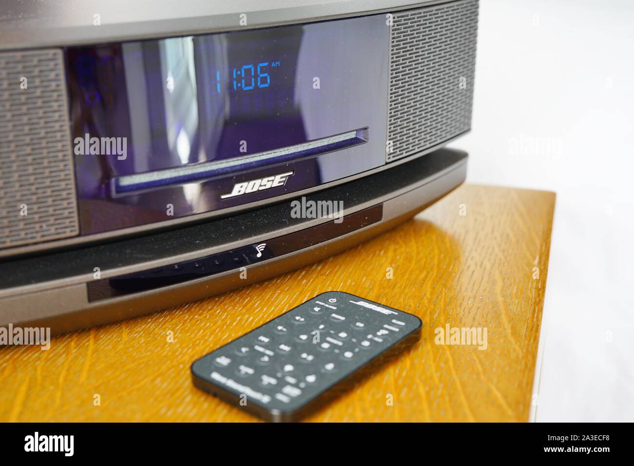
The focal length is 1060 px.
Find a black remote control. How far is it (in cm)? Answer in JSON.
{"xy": [304, 356], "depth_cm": 46.3}
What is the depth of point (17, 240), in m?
0.46
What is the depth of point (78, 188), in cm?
45.9
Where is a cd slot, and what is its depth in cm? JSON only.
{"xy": [232, 164], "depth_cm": 49.9}
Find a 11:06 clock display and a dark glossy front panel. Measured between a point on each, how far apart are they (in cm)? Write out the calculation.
11:06 clock display: at (247, 77), depth ≈ 49.0 cm
Dark glossy front panel: at (223, 116), depth ≈ 48.7 cm
Difference in the image plane ≈ 2.2 cm
Depth difference = 49.0 - 48.7 = 0.3 cm
Straight-line distance = sqrt(difference in the image plane^2 + depth difference^2) = sqrt(2.2^2 + 0.3^2) = 2.2 cm
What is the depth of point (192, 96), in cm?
47.5
